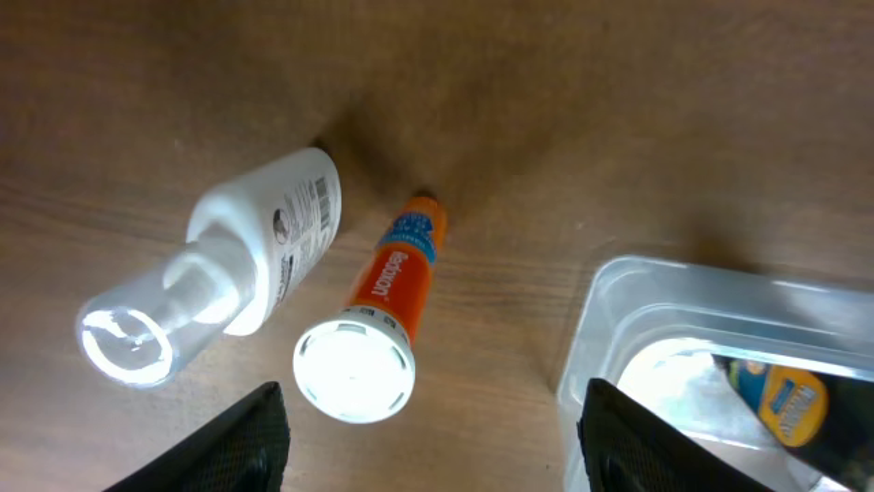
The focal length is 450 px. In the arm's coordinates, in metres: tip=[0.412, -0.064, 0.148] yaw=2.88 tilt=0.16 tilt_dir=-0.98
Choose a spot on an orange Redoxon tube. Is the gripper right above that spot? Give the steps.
Orange Redoxon tube: at (353, 353)
Where the gripper would land: (471, 209)
Offset right in the image: about -0.025 m
Offset up in the image: about -0.005 m
Image right, in the arm's axes = (cos(yaw), sin(yaw)) = (cos(2.88), sin(2.88)) = (-0.966, 0.259)
Image up, in the arm's axes = (-sin(yaw), cos(yaw)) = (-0.259, -0.966)
Move = offset right * image right + offset up * image up = -0.025 * (-0.966, 0.259) + (-0.005) * (-0.259, -0.966) = (0.025, -0.002) m
Goal = tip + move = (0.412, -0.064) + (0.025, -0.002) = (0.437, -0.066) m
Distance to move = sqrt(0.025^2 + (-0.002)^2) = 0.025 m
Lined up (within 0.02 m)? 0.025 >= 0.02, so no
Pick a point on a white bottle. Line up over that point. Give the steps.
White bottle: at (265, 217)
Where the gripper would land: (471, 209)
Offset right in the image: about -0.072 m
Offset up in the image: about 0.017 m
Image right, in the arm's axes = (cos(yaw), sin(yaw)) = (cos(2.88), sin(2.88)) = (-0.966, 0.259)
Image up, in the arm's axes = (-sin(yaw), cos(yaw)) = (-0.259, -0.966)
Move = offset right * image right + offset up * image up = -0.072 * (-0.966, 0.259) + 0.017 * (-0.259, -0.966) = (0.065, -0.035) m
Goal = tip + move = (0.412, -0.064) + (0.065, -0.035) = (0.477, -0.099) m
Distance to move = sqrt(0.065^2 + (-0.035)^2) = 0.074 m
Lined up already (within 0.02 m)? 0.074 >= 0.02, so no
